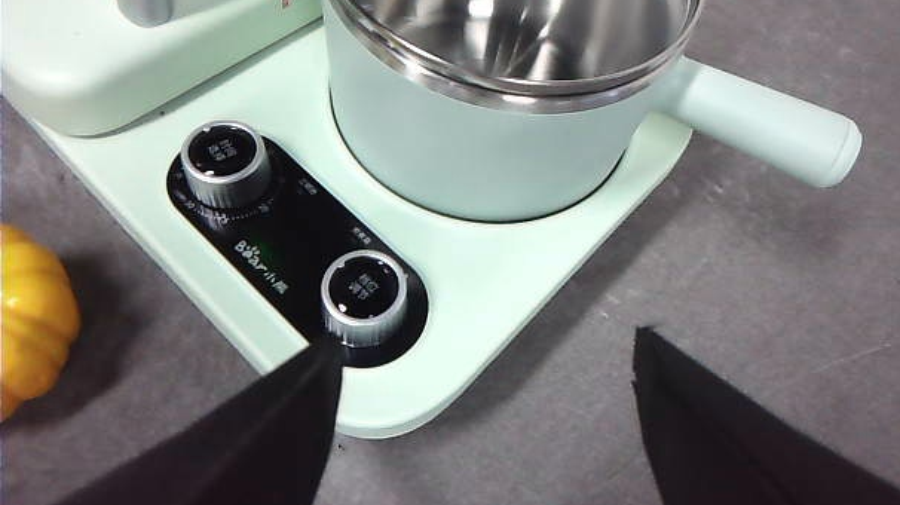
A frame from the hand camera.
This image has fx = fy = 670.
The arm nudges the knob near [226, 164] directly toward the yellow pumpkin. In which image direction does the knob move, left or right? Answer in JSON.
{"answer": "left"}
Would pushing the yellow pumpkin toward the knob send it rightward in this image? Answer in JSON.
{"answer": "yes"}
